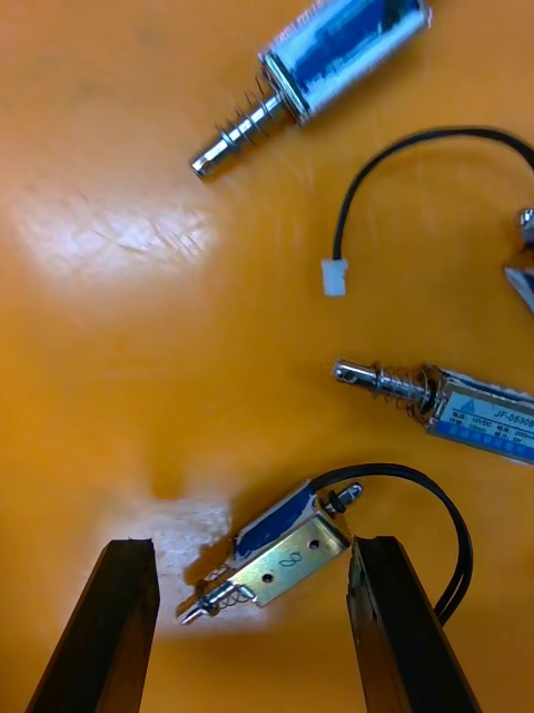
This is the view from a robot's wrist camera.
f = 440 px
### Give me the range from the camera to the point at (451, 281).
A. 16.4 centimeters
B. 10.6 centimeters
B

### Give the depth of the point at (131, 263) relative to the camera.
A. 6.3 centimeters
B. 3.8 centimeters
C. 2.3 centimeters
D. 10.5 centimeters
D

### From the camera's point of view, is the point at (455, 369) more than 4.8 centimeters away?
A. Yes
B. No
A

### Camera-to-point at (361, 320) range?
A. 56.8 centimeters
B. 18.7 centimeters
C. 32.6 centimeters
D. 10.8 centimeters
D

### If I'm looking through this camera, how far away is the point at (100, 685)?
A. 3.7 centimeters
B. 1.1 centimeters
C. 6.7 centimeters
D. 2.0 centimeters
C

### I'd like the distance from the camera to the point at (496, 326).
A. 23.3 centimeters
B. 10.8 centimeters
B

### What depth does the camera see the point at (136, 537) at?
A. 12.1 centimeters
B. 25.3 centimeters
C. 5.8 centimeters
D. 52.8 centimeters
A

